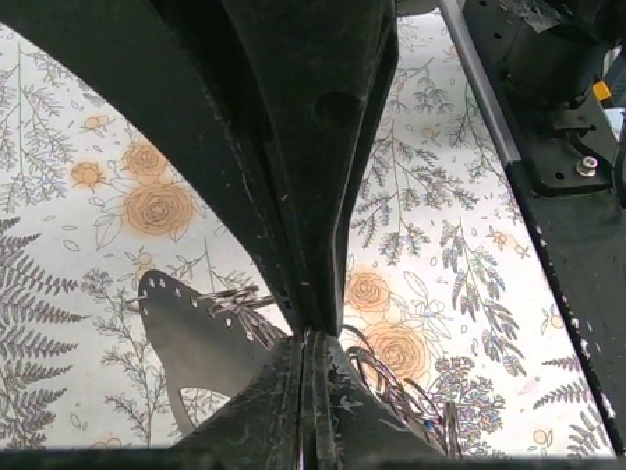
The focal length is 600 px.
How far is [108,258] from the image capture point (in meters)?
0.36

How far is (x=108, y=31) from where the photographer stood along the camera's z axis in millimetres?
78

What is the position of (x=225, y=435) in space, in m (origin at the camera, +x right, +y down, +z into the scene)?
(-0.012, 0.028, 0.081)

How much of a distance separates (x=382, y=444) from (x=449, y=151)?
368mm

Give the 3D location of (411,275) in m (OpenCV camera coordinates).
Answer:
(0.061, 0.025, 0.367)

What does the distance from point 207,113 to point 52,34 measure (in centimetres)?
2.5

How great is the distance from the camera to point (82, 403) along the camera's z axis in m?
0.31

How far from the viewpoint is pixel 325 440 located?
79 millimetres

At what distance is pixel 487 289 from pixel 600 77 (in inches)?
8.35

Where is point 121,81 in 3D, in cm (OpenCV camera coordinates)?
(-2.8, -2.2, 9.0)

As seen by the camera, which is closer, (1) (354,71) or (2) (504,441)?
(1) (354,71)

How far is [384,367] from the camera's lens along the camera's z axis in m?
0.33

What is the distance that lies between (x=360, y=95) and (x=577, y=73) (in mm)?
373

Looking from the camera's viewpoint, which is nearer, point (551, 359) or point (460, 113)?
point (551, 359)

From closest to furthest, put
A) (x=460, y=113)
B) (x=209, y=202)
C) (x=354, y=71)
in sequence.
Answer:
(x=354, y=71), (x=209, y=202), (x=460, y=113)

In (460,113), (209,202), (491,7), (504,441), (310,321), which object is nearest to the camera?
(209,202)

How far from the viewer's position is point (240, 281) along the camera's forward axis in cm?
35.8

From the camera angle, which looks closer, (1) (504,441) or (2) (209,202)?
(2) (209,202)

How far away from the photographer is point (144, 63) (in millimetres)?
86

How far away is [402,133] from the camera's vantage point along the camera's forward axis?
0.43 m

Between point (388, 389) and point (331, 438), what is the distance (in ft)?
0.83

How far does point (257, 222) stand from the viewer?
0.392ft
